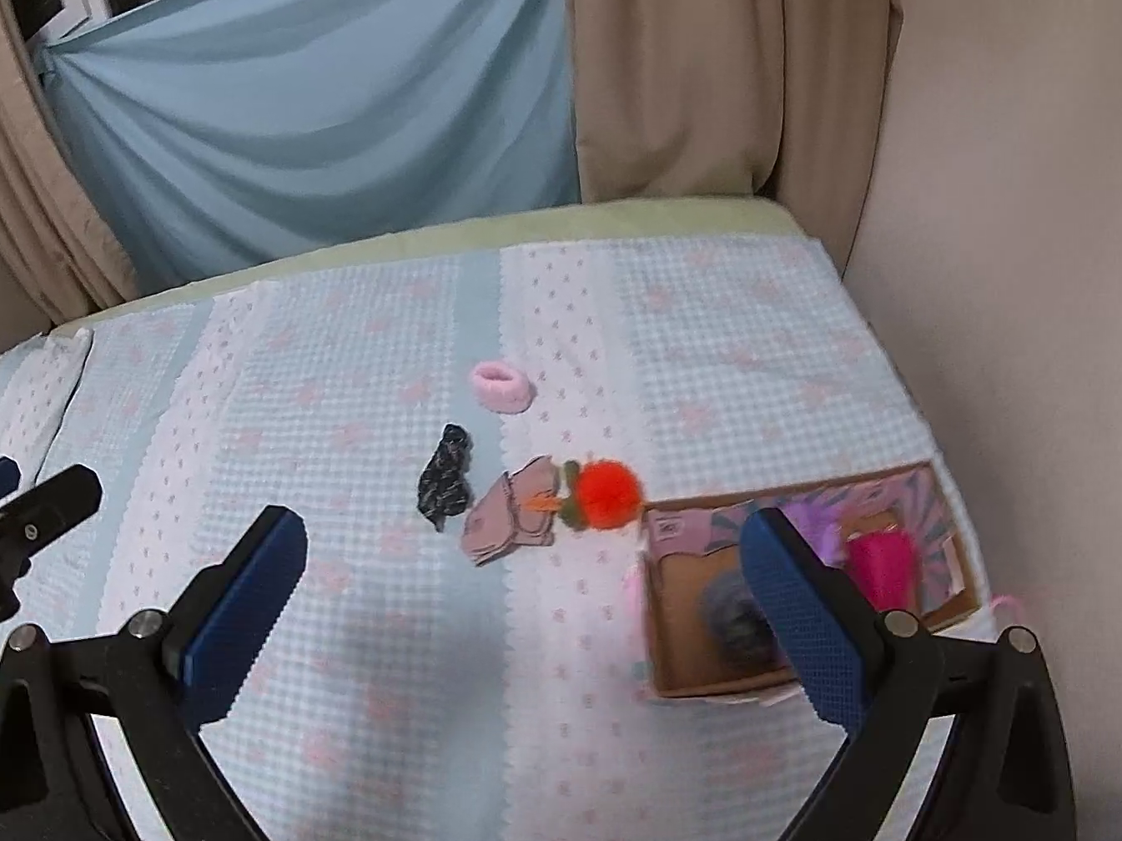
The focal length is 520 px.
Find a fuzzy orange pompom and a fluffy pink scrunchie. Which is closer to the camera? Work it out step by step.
Fuzzy orange pompom: pixel (607, 485), depth: about 49.8 cm
Fluffy pink scrunchie: pixel (503, 385), depth: about 61.2 cm
Compare the depths: 49.8 < 61.2
Closer to the camera: fuzzy orange pompom
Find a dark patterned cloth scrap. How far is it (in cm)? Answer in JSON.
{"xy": [445, 479], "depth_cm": 56.7}
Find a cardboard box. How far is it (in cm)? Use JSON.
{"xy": [695, 632], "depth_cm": 41.8}
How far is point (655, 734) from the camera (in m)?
0.371
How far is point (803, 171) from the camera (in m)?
0.822
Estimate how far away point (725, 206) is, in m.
0.873
